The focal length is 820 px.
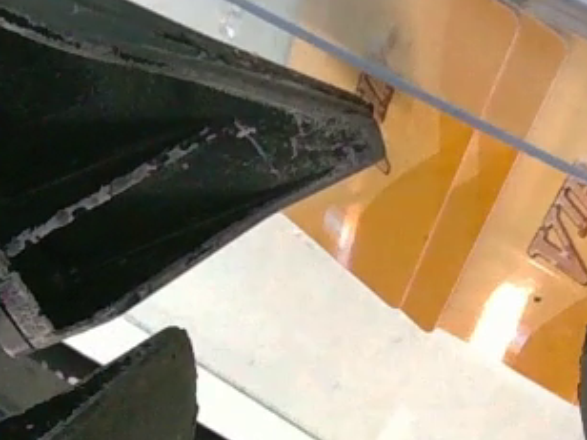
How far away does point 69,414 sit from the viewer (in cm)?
10.3

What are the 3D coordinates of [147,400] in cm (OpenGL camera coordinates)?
(-2.1, -2.6, -12.2)

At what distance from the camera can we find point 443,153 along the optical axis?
7.25 inches

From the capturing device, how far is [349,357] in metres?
0.260

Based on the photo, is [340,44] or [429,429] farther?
[429,429]

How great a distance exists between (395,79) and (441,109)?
0.044 feet

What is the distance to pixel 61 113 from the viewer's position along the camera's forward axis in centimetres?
15.6

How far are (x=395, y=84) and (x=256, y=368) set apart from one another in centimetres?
13.6

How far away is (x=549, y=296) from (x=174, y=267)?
8.5 cm

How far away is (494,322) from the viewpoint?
0.197 meters

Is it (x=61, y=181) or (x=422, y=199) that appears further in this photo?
(x=422, y=199)

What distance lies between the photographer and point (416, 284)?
204 mm

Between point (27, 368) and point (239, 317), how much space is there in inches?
5.36

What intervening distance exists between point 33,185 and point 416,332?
12.1cm

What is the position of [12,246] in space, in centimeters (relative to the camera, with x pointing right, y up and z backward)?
(-5.0, -0.5, -15.4)

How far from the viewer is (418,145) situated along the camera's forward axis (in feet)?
0.615

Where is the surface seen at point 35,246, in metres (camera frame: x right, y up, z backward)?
(-0.049, -0.005, -0.163)

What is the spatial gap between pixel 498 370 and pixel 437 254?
0.053 m

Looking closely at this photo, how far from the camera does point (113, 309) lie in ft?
0.556

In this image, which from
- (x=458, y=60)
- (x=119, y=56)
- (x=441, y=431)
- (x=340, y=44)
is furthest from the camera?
(x=441, y=431)

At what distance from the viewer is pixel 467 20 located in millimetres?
173

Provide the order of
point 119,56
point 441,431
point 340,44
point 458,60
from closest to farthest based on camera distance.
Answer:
point 119,56 → point 458,60 → point 340,44 → point 441,431

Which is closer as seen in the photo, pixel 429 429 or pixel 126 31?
pixel 126 31
